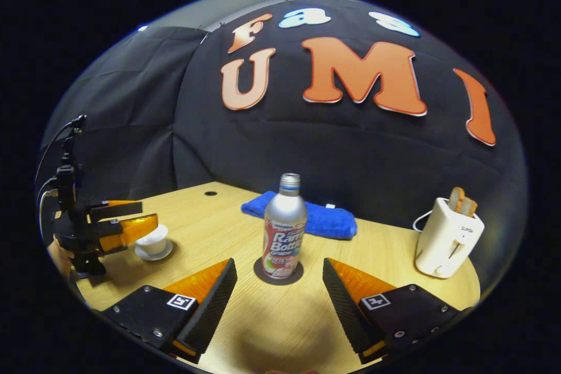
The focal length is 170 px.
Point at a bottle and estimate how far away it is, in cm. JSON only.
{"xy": [287, 208], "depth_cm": 19.1}
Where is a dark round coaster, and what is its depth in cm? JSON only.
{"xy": [287, 281], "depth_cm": 23.4}
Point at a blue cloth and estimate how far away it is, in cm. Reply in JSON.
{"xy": [331, 222], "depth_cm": 39.5}
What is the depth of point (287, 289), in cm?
21.9
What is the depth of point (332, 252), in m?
0.321
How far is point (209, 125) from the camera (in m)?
0.638
